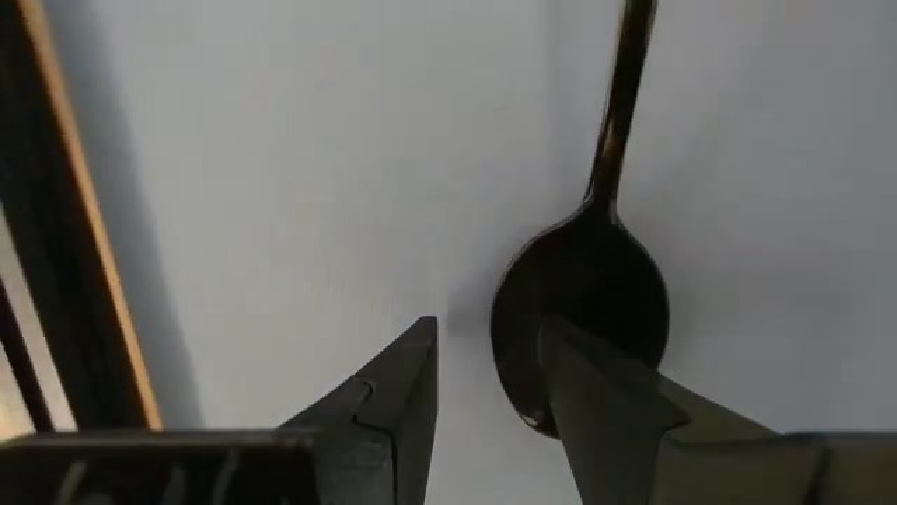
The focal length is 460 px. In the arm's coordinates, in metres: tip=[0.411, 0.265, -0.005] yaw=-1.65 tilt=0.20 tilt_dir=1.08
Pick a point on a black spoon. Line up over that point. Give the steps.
Black spoon: pixel (586, 281)
Going straight down, the gripper lands at: (494, 336)
Offset right in the picture ≈ 0.020 m
Offset up in the picture ≈ 0.016 m
Picture right, in the arm's axes = (cos(yaw), sin(yaw)) = (cos(-1.65), sin(-1.65)) = (-0.079, -0.997)
Picture up, in the arm's axes = (-sin(yaw), cos(yaw)) = (0.997, -0.079)
Move = offset right × picture right + offset up × picture up = 0.020 × (-0.079, -0.997) + 0.016 × (0.997, -0.079) = (0.014, -0.021) m
Target = tip + move = (0.411, 0.265) + (0.014, -0.021) = (0.425, 0.244) m
Distance to move = √(0.014² + (-0.021)²) = 0.025 m
Already lined up (within 0.02 m)? 0.025 ≥ 0.02, so no
